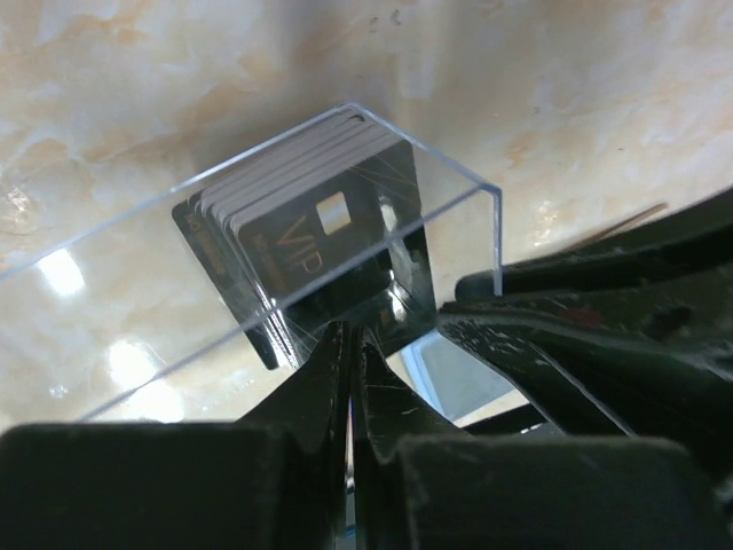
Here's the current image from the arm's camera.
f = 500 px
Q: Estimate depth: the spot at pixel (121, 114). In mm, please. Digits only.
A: 133
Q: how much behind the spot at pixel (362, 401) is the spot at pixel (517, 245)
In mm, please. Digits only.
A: 139
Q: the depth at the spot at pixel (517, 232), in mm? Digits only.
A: 220
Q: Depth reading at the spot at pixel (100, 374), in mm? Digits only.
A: 194
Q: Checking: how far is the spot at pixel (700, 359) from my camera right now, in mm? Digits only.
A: 88
